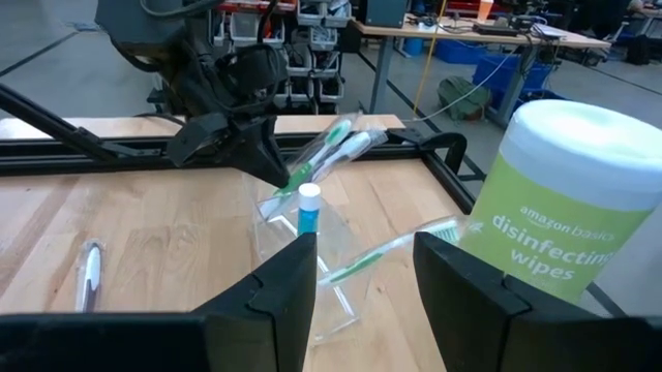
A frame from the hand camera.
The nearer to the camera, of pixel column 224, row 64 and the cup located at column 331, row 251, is pixel column 224, row 64.
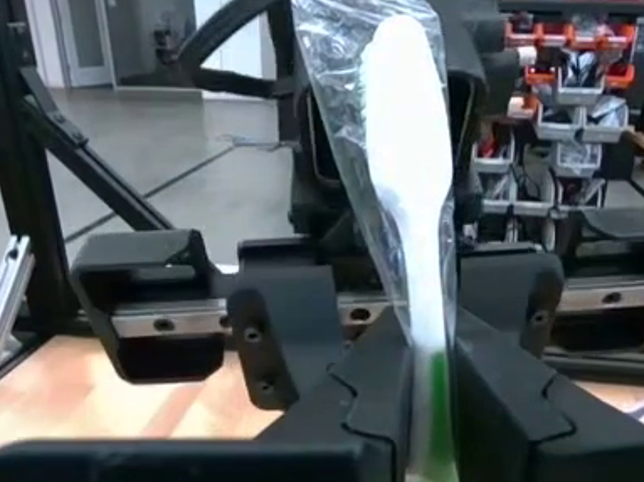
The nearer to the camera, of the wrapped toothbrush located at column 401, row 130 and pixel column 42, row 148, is the wrapped toothbrush located at column 401, row 130.
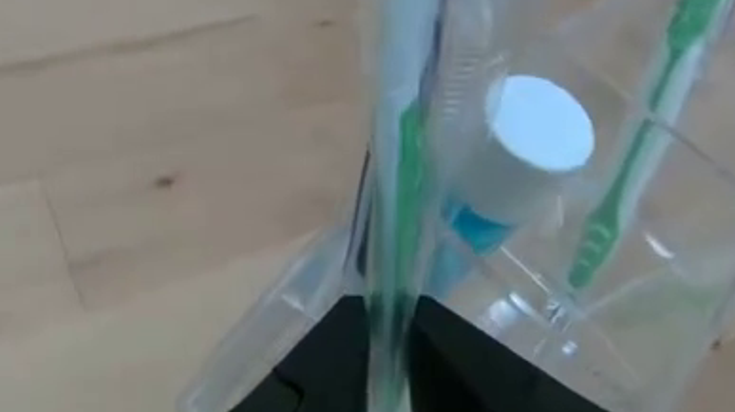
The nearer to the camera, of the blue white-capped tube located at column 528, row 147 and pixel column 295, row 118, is the blue white-capped tube located at column 528, row 147.
